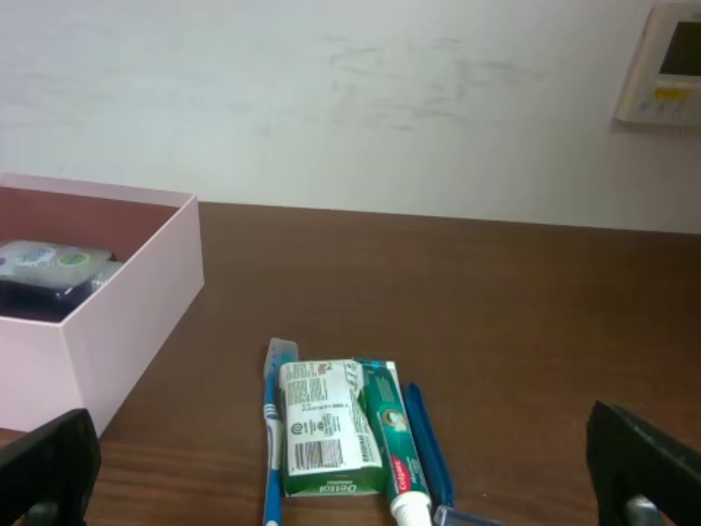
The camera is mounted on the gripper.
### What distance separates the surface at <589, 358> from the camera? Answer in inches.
Roughly 15.8 inches

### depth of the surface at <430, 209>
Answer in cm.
Roughly 63.3 centimetres

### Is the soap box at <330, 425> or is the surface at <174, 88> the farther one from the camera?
The surface at <174, 88>

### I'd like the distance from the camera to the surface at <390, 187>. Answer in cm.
Roughly 61.6 centimetres

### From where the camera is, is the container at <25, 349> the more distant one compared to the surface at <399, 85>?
No

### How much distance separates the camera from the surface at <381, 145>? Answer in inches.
Roughly 23.1 inches

